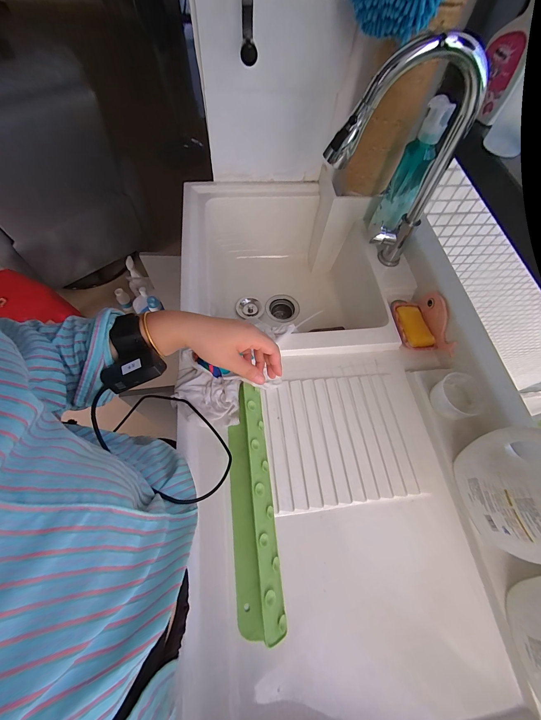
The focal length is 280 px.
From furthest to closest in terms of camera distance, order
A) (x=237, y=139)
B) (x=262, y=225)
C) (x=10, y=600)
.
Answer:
(x=262, y=225) → (x=237, y=139) → (x=10, y=600)

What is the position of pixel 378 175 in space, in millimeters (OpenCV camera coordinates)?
(267, -458, 703)

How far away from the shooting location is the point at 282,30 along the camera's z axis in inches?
22.60

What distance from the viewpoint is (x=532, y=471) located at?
0.38m

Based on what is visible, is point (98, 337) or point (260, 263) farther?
point (260, 263)

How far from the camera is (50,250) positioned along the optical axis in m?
1.36

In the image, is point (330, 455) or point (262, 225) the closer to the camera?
point (330, 455)

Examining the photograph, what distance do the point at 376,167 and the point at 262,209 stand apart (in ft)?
1.09

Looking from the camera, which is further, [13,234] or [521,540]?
[13,234]

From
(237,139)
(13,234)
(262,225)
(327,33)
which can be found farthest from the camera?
(13,234)

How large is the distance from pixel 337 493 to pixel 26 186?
1.50m

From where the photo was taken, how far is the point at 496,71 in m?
0.54

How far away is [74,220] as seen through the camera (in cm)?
129.5

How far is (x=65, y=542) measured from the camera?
0.17 meters

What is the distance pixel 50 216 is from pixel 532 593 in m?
1.83

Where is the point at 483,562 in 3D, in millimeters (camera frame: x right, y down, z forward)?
(354, 338, 473)

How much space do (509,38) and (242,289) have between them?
2.626 feet

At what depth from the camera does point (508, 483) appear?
1.338 feet

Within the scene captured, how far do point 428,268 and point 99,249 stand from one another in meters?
1.54

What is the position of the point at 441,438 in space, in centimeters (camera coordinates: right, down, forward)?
(35.0, 16.0, 58.0)

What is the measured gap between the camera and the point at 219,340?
1.219 feet

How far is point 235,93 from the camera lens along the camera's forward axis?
0.67 metres

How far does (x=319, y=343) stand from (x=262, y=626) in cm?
48.2
